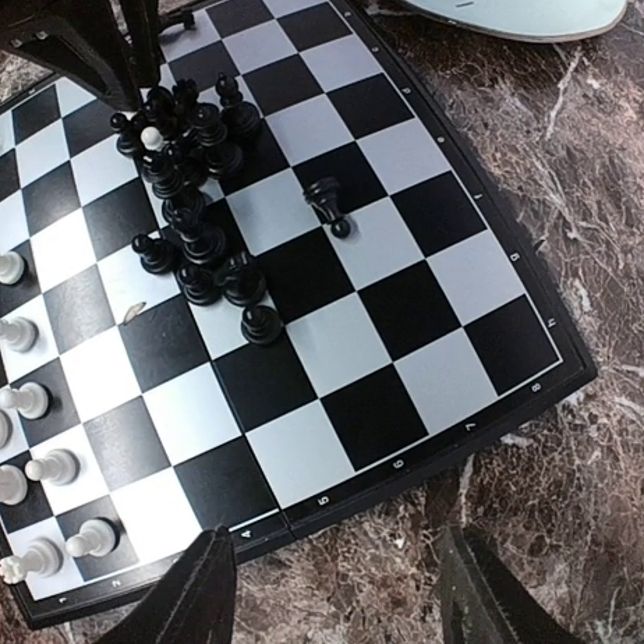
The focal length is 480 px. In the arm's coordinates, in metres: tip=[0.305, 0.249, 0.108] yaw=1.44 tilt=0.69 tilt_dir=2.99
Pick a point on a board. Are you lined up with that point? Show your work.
Board: pixel (430, 338)
Spot straight below the gripper: (334, 499)
Gap right in the image ~ 0.037 m
Gap up in the image ~ 0.061 m
Image right, in the arm's axes = (cos(yaw), sin(yaw)) = (cos(1.44), sin(1.44)) = (0.130, 0.991)
Image up, in the arm's axes = (-sin(yaw), cos(yaw)) = (-0.991, 0.130)
Move = gap right * image right + gap up * image up = 0.037 * (0.130, 0.991) + 0.061 * (-0.991, 0.130) = (-0.056, 0.045) m
Goal = tip + move = (0.305, 0.249) + (-0.056, 0.045) = (0.249, 0.294) m
Distance to move = sqrt((-0.056)**2 + 0.045**2) = 0.072 m
Lined up (within 0.02 m)? 0.072 >= 0.02, so no
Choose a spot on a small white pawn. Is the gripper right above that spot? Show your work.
Small white pawn: pixel (31, 400)
Spot straight below the gripper: (334, 499)
Gap right in the image ~ -0.127 m
Gap up in the image ~ 0.033 m
Image right, in the arm's axes = (cos(yaw), sin(yaw)) = (cos(1.44), sin(1.44)) = (0.130, 0.991)
Image up, in the arm's axes = (-sin(yaw), cos(yaw)) = (-0.991, 0.130)
Move = gap right * image right + gap up * image up = -0.127 * (0.130, 0.991) + 0.033 * (-0.991, 0.130) = (-0.049, -0.122) m
Goal = tip + move = (0.305, 0.249) + (-0.049, -0.122) = (0.256, 0.127) m
Distance to move = sqrt((-0.049)**2 + (-0.122)**2) = 0.131 m
Lined up (within 0.02 m)? 0.131 >= 0.02, so no
